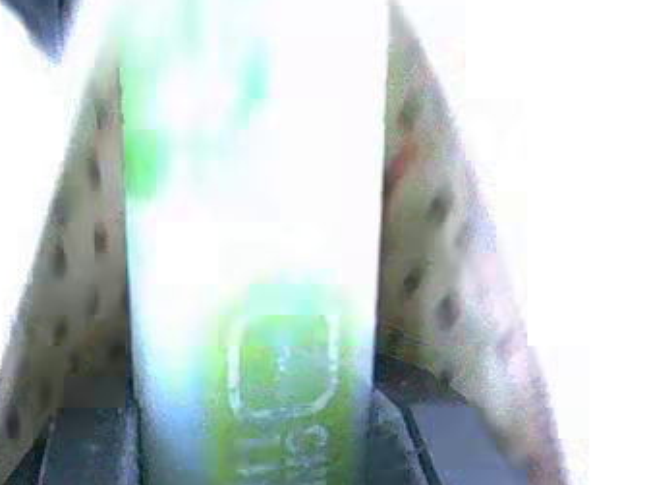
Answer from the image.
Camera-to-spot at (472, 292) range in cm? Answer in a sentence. The photo places the spot at (472, 292) at a depth of 8.7 cm.
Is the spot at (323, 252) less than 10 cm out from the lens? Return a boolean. True
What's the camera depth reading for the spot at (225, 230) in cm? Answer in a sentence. The distance between the lens and the spot at (225, 230) is 6.9 cm.
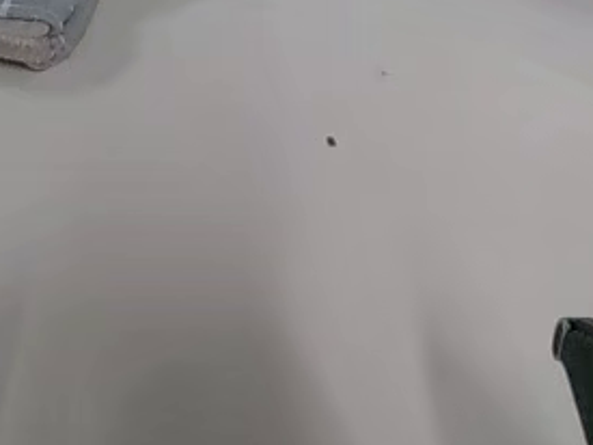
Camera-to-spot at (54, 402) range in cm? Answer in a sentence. The photo places the spot at (54, 402) at a depth of 12.5 cm.
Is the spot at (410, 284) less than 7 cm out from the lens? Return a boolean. False
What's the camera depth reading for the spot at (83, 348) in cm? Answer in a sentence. The distance between the lens and the spot at (83, 348) is 13.4 cm.
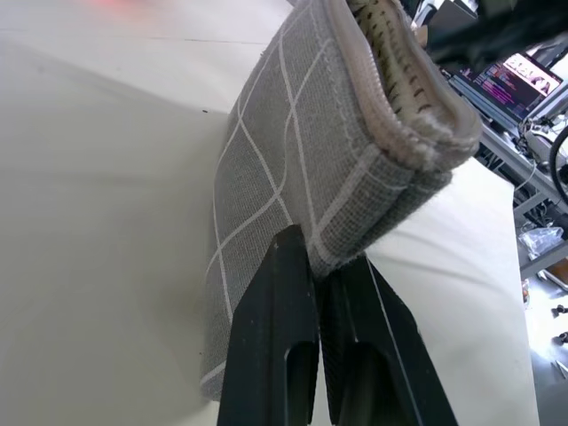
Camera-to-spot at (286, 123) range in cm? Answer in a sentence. The photo places the spot at (286, 123) at a depth of 11.3 cm.
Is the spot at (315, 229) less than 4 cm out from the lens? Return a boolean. False
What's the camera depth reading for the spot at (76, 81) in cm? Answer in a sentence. The distance between the lens and the spot at (76, 81) is 23.1 cm.
